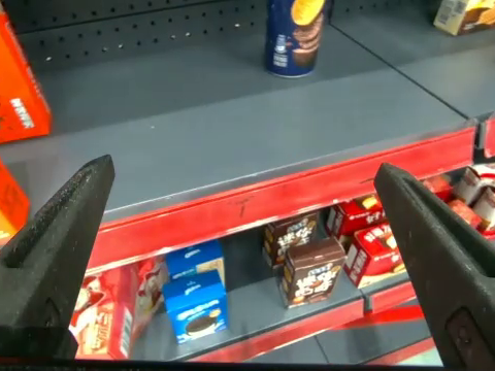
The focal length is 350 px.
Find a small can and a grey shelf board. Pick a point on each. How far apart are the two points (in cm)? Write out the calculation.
Small can: pixel (287, 41), depth ≈ 39.6 cm
Grey shelf board: pixel (477, 68), depth ≈ 43.4 cm
Difference across the image ≈ 24.9 cm
Depth difference = 43.4 - 39.6 = 3.8 cm
Total distance = sqrt(difference across the image^2 + depth difference^2) = sqrt(24.9^2 + 3.8^2) = 25.2 cm
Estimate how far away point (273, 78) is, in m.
0.427
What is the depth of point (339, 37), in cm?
50.2
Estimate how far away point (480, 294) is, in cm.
7.7
